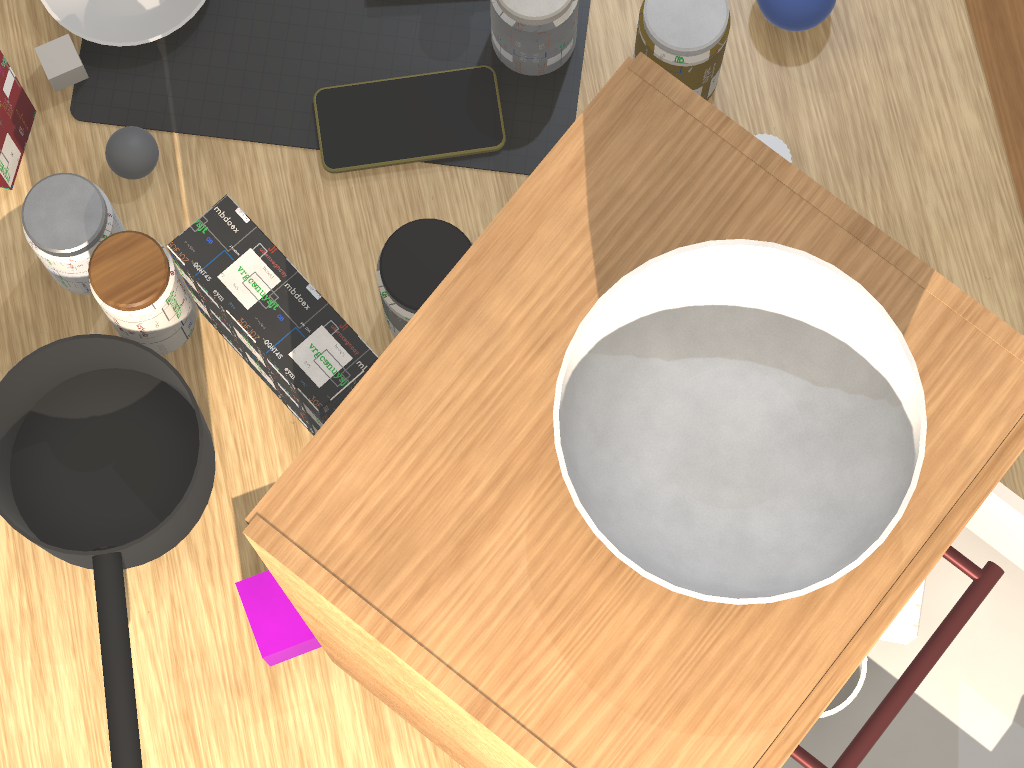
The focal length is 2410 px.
- How much distance separates the camera from the spot at (x=303, y=640)? Report lengths in m. Tell me briefly.
- It's 1.81 m away.
- Need depth of the ball at (x=132, y=152) from the camera. Report lengths in m. Tell me briefly.
- Depth: 1.92 m.
- I need to know which is nearer the camera, the spot at (x=529, y=209) or the jar at (x=142, y=291). Tell me briefly.
- The spot at (x=529, y=209) is closest.
- Depth estimate for the box at (x=270, y=313), please. Report lengths in m. Tell me briefly.
- About 1.73 m from the camera.
- depth from camera for the cube at (x=61, y=62)
Report lengths in m. Tell me briefly.
- Close to 1.94 m.
- Which is closer: the spot at (x=665, y=328), the spot at (x=325, y=120)? Tell me briefly.
- The spot at (x=665, y=328) is closer to the camera.
- What's the depth of the spot at (x=929, y=479) in this frame? Report lengths in m. Tell me briefly.
- 1.27 m from the camera.
- Please report the distance between the lens and the spot at (x=831, y=536). Report lengths in m. Tell me briefly.
- Depth: 1.24 m.
